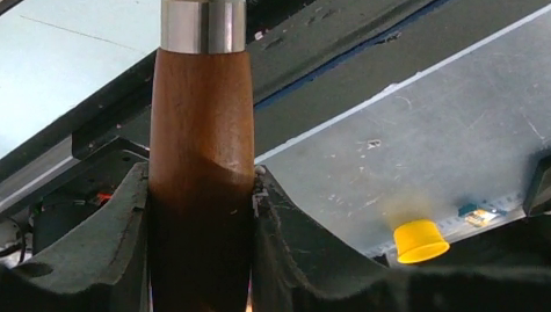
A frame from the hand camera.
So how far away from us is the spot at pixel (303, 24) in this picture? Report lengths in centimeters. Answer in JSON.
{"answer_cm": 30.6}
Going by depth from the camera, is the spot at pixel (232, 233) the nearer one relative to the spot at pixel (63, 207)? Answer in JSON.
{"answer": true}
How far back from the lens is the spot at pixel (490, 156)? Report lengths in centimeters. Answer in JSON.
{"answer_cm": 53.1}
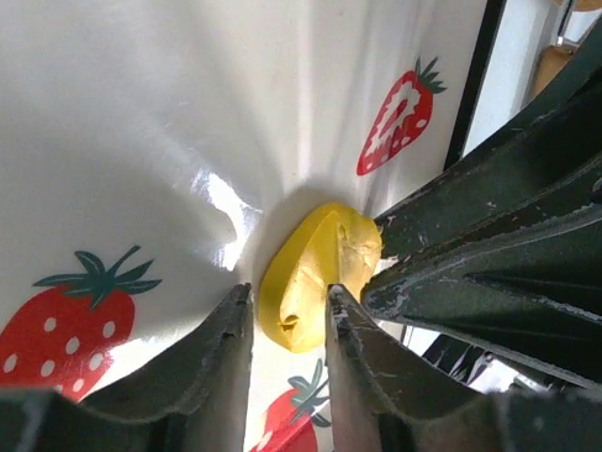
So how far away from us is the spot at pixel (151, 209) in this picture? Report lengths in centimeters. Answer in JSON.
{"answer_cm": 11.2}
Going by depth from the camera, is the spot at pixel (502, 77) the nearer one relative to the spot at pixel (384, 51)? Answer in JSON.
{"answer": false}
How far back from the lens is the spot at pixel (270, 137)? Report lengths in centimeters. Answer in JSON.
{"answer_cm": 13.2}
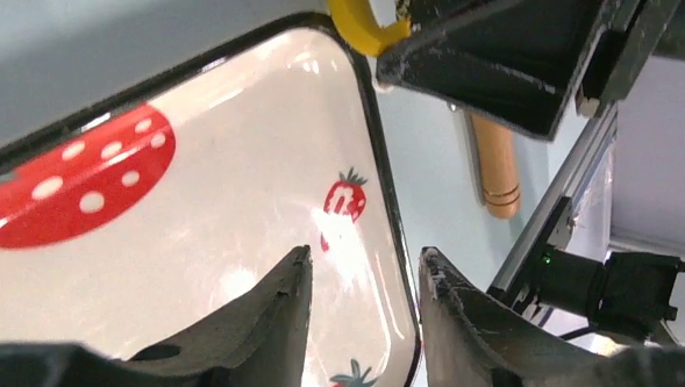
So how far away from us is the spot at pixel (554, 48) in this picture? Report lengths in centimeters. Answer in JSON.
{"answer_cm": 18.1}
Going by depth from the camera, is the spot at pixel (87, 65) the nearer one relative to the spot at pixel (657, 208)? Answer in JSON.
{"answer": true}
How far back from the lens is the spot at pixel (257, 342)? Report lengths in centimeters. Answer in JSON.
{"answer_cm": 8.0}
